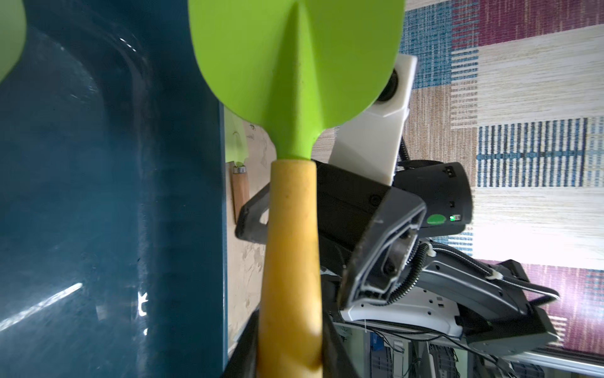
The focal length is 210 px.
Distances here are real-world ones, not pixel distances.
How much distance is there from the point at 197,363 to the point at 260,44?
23.7cm

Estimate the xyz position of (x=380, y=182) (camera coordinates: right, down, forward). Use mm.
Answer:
(62, -1, 148)

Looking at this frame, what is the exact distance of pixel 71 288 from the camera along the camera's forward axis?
0.138 m

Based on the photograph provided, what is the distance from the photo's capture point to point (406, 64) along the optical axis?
127mm

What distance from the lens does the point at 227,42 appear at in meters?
0.069

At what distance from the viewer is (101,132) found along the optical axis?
0.503 ft

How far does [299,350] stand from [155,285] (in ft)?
0.588

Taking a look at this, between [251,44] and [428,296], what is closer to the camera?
[251,44]

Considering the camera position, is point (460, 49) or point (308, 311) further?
point (460, 49)

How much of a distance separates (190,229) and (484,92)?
2.360 ft

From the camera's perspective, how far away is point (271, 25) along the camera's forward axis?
69 mm

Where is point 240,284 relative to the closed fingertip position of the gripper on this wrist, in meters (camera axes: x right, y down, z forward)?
(-0.080, 0.095, 0.228)

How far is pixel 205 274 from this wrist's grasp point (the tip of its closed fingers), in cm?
12.0

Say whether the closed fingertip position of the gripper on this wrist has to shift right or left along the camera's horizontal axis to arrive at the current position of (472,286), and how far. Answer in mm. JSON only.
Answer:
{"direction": "right", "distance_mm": 237}

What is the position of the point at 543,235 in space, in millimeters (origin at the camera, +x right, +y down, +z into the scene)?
(622, 121, 522)

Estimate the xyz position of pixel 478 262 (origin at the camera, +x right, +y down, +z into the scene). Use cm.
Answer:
(26.6, 10.5, 30.2)

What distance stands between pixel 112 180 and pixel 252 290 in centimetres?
27.0

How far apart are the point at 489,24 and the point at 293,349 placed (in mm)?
777

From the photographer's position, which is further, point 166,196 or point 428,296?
point 428,296

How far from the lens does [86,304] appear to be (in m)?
0.146

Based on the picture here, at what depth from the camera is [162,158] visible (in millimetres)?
187

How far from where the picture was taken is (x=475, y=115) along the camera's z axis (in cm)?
54.5

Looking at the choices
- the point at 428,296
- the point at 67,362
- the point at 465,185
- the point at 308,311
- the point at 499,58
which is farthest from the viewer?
the point at 499,58

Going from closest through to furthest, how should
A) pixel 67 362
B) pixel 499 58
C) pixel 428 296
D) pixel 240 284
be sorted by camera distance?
pixel 67 362 → pixel 240 284 → pixel 428 296 → pixel 499 58

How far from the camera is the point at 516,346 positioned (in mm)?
293

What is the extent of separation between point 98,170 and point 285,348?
17.2 centimetres

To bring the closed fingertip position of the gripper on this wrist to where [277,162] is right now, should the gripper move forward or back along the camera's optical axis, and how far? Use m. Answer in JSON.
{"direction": "back", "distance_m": 0.021}
